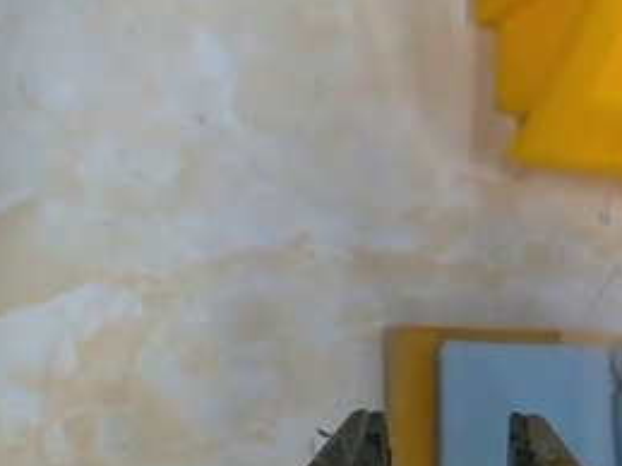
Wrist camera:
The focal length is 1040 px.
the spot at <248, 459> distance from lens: 270 millimetres
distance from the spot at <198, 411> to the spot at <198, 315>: 25 millimetres
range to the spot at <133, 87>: 280 millimetres
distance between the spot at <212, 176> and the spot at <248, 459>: 75 millimetres
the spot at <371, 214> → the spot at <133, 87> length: 73 millimetres
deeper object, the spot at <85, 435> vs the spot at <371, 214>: the spot at <371, 214>
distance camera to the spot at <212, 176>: 283 millimetres
